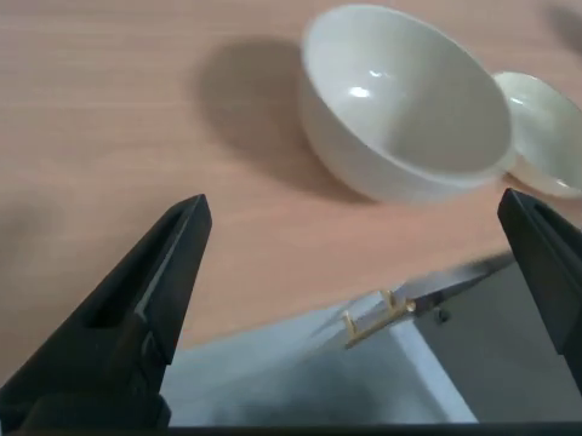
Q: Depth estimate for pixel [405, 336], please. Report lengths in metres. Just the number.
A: 1.049
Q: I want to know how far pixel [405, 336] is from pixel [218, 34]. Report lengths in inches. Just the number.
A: 37.9
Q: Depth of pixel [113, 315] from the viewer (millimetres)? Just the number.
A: 86
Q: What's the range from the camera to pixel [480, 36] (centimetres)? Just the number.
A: 41.9
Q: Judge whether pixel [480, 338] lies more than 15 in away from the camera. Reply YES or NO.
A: YES
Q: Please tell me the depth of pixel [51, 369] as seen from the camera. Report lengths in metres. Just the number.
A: 0.072
